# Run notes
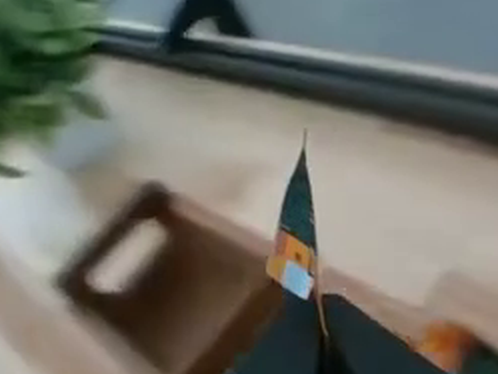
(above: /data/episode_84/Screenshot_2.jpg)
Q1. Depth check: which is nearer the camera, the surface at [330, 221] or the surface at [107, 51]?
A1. the surface at [330, 221]

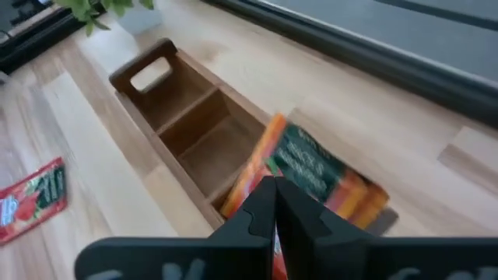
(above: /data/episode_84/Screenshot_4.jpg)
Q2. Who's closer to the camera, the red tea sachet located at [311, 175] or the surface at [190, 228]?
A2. the red tea sachet located at [311, 175]

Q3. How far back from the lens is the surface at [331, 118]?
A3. 22.8 cm

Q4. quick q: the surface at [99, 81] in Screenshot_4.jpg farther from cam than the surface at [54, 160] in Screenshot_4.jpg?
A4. yep

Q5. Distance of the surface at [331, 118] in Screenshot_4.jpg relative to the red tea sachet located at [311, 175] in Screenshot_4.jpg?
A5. 11.2 cm

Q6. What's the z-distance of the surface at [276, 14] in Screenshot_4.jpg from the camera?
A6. 31.0 cm

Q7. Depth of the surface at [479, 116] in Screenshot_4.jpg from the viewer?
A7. 19.2 cm

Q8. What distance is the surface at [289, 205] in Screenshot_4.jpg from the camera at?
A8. 7.9 cm

